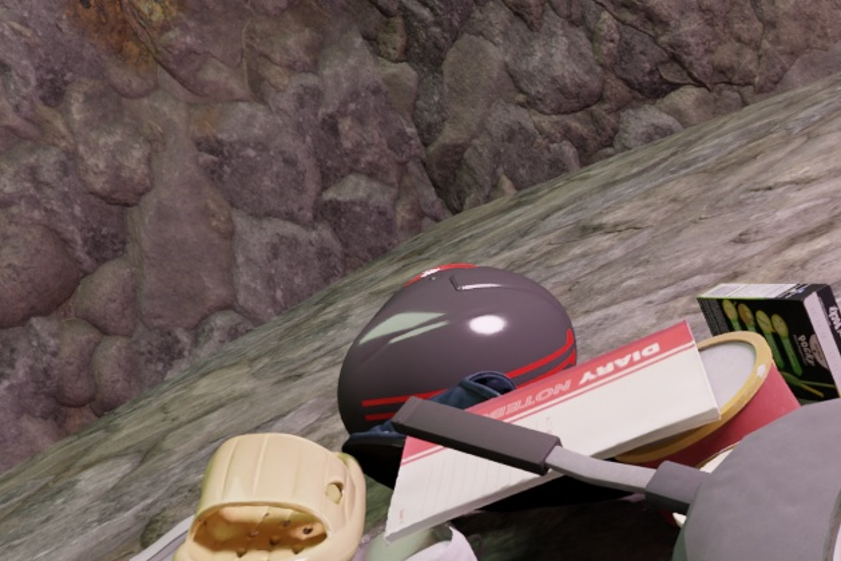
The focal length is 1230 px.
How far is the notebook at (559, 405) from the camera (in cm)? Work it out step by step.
Opposite edges: (394, 486), (706, 369)
Actual size across the line of sight ≈ 20.9 cm
Apparent size = √((706 − 394)² + (486 − 369)²) = 333 px
Distance = focal length × actual size ÷ apparent size = 1230 × 20.9 ÷ 333 = 77.2 cm
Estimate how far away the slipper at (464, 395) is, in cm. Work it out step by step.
Opposite edges: (343, 444), (625, 496)
Actual size across the line of sight ≈ 21.4 cm
Apparent size = √((625 − 343)² + (496 − 444)²) = 287 px
Distance = focal length × actual size ÷ apparent size = 1230 × 21.4 ÷ 287 = 91.7 cm
